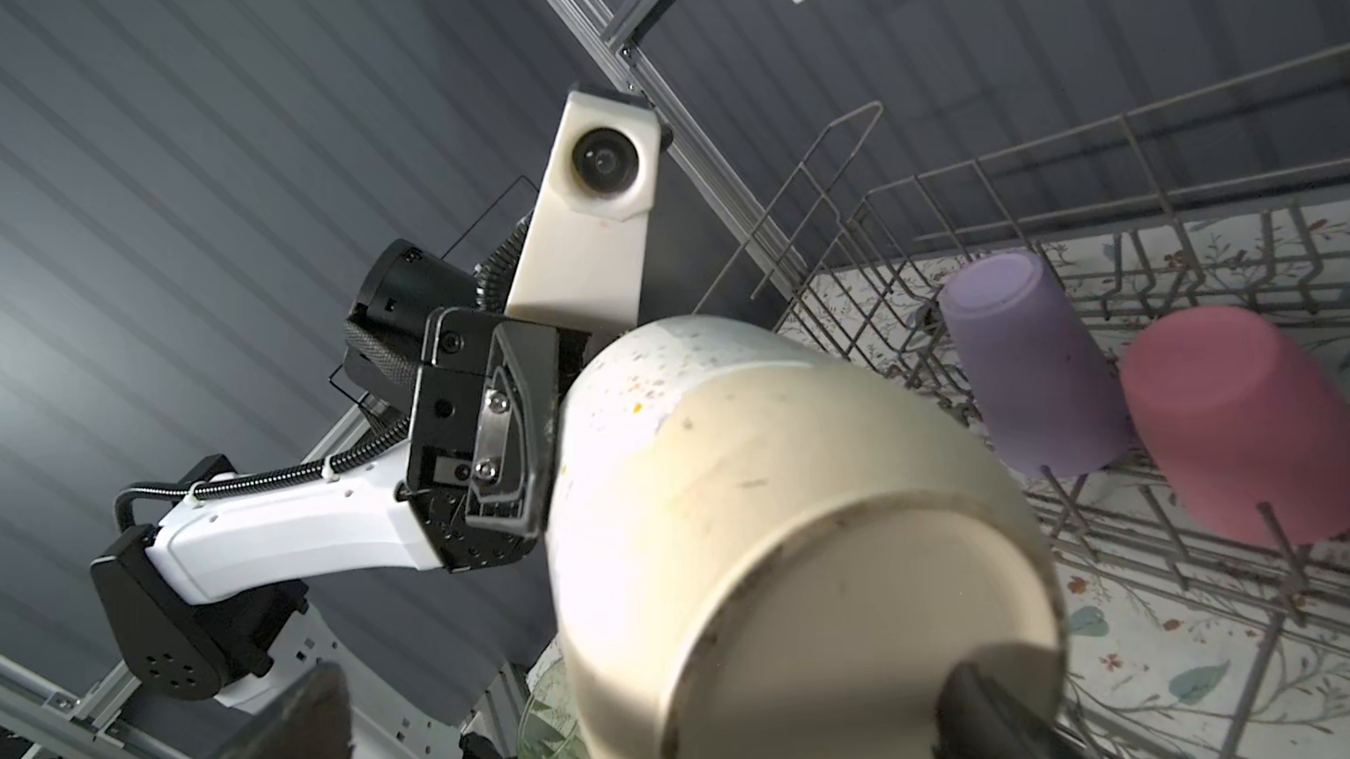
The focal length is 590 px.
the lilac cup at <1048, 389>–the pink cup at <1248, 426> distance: 10 cm
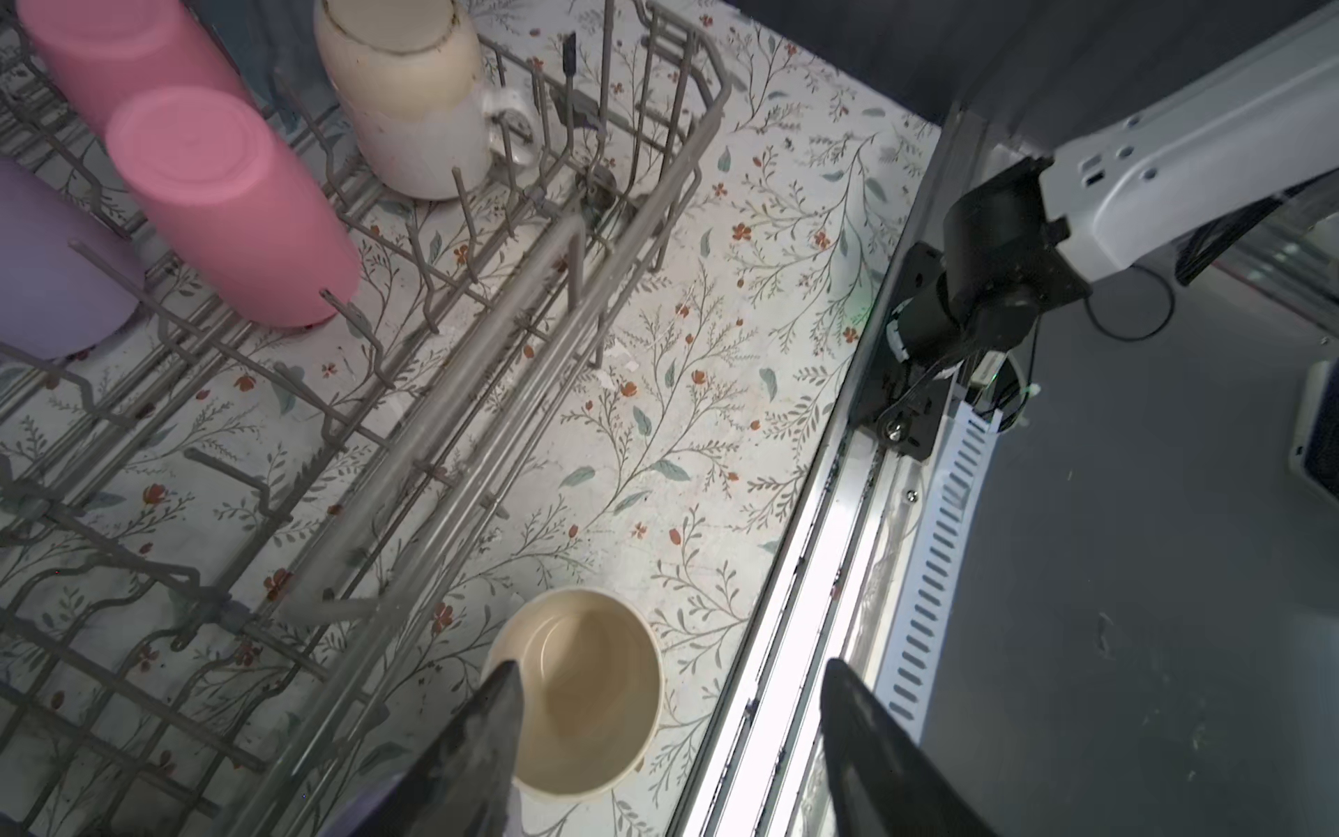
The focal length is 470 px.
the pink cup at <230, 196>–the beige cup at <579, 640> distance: 28 cm
